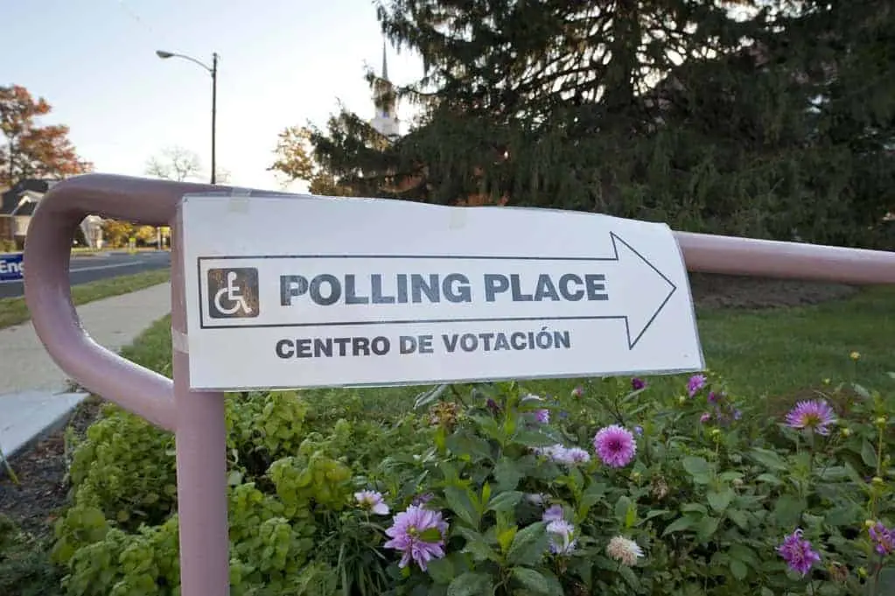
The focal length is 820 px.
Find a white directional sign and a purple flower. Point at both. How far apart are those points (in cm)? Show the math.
White directional sign: pixel (426, 292), depth ≈ 70.1 cm
Purple flower: pixel (417, 536), depth ≈ 90.8 cm
Gap across the image ≈ 26.8 cm
Depth gap = 90.8 - 70.1 = 20.7 cm
Straight-line distance = sqrt(gap across the image^2 + depth gap^2) = sqrt(26.8^2 + 20.7^2) = 33.9 cm
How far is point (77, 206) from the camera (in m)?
0.709
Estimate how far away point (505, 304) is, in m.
0.716
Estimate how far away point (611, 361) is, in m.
0.735
